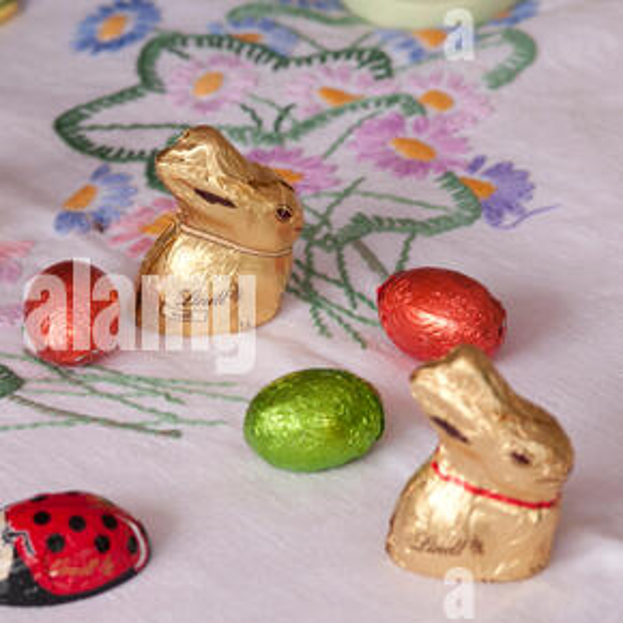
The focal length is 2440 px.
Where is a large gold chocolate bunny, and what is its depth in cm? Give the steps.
Location: (480, 477)
Edges: (477, 578), (484, 355)
Size in pixels = √((484 - 477)² + (578 - 355)²) = 223 px
Physical size ≈ 4.8 cm
Distance = focal length × physical size / size in pixels = 2440 × 4.8 / 223 = 52.5 cm
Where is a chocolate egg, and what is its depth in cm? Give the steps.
Location: (314, 419)
Edges: (243, 430), (383, 409)
Size in pixels = √((383 - 243)² + (430 - 409)²) = 142 px
Physical size ≈ 3.2 cm
Distance = focal length × physical size / size in pixels = 2440 × 3.2 / 142 = 55.0 cm
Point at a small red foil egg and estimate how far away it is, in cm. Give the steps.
Location: (439, 312)
Edges: (379, 301), (503, 325)
Size in pixels = √((503 - 379)² + (325 - 301)²) = 126 px
Physical size ≈ 3.1 cm
Distance = focal length × physical size / size in pixels = 2440 × 3.1 / 126 = 60.0 cm
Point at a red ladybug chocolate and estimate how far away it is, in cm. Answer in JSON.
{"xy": [52, 551], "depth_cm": 52.8}
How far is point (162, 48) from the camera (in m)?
0.75
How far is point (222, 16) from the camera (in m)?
0.77
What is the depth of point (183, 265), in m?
0.60
